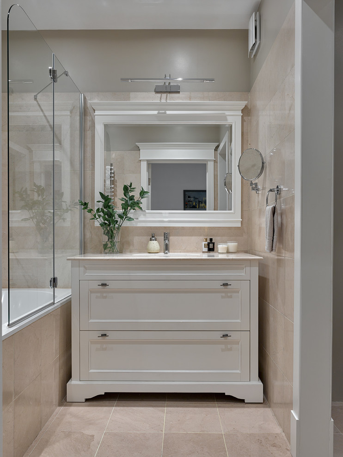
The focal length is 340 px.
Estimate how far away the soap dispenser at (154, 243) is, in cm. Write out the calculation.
Opposite edges: (153, 233), (153, 253)
Actual size: about 16.2 cm
Size in pixels = 253 - 233 = 20 px
Depth = focal length * actual size / size in pixels = 340 * 16.2 / 20 = 275.4 cm
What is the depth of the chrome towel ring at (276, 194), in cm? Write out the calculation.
Opposite edges: (278, 185), (266, 206)
Actual size: about 13.9 cm
Size in pixels = sqrt((278 - 266)^2 + (206 - 185)^2) = 24 px
Depth = focal length * actual size / size in pixels = 340 * 13.9 / 24 = 196.9 cm
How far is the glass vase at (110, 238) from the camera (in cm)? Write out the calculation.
Opposite edges: (111, 227), (111, 254)
Actual size: about 21.0 cm
Size in pixels = 254 - 227 = 27 px
Depth = focal length * actual size / size in pixels = 340 * 21.0 / 27 = 264.4 cm
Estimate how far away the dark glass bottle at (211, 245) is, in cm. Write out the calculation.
Opposite edges: (211, 238), (211, 252)
Actual size: about 11.4 cm
Size in pixels = 252 - 238 = 14 px
Depth = focal length * actual size / size in pixels = 340 * 11.4 / 14 = 276.9 cm
